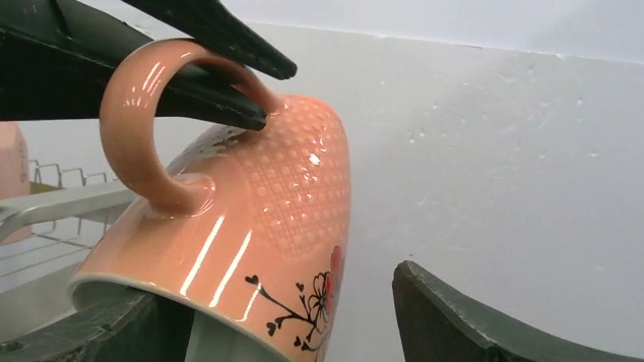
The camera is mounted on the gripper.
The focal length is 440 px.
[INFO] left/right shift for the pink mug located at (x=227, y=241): Left 0.7 inches
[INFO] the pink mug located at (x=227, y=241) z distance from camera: 4.7 inches
